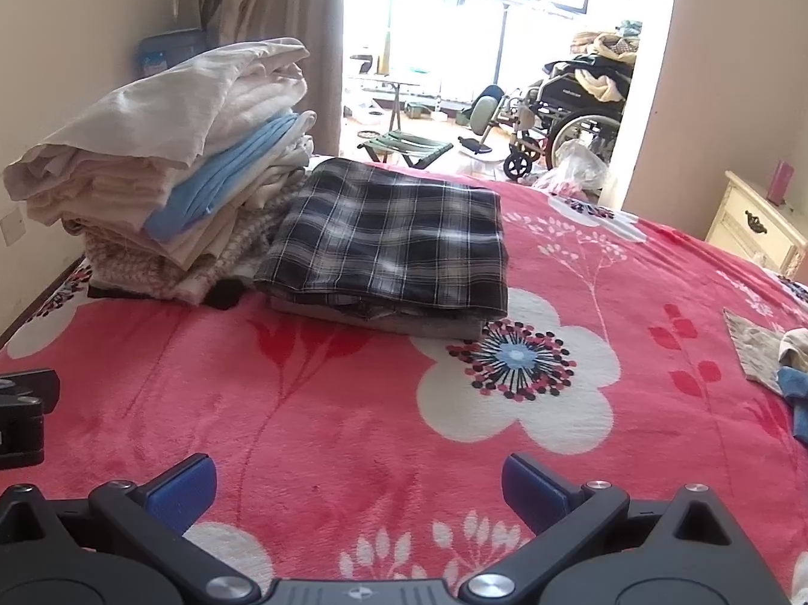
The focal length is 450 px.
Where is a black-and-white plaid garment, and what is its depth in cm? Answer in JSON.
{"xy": [365, 235], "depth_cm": 47.9}
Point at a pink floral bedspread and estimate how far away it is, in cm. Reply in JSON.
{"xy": [359, 449], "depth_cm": 34.3}
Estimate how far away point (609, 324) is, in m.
0.49
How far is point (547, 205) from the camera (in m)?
0.71
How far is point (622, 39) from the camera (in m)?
1.33
